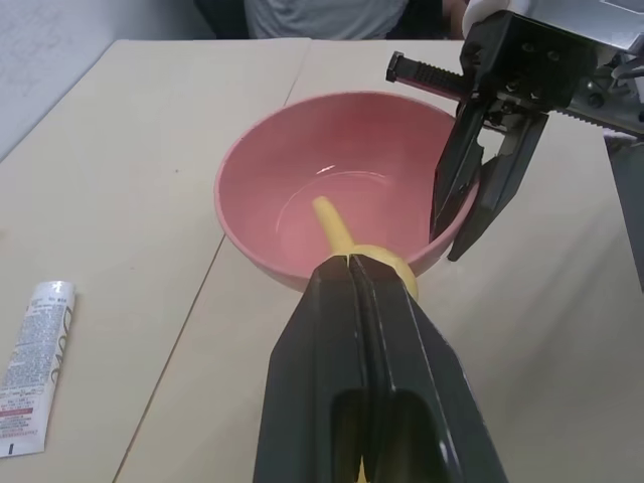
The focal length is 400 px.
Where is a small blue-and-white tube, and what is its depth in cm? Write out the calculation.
Position in the image: (31, 366)
Edge pixels: (8, 364), (58, 374)
Size in the image = √((58 − 8)² + (374 − 364)²) = 51 px
Real size ≈ 4.1 cm
Distance from the camera = focal length × real size ÷ size in the image = 400 × 4.1 ÷ 51 = 32.2 cm
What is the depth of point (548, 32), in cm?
13.9
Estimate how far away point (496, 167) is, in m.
0.170
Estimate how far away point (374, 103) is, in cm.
23.0
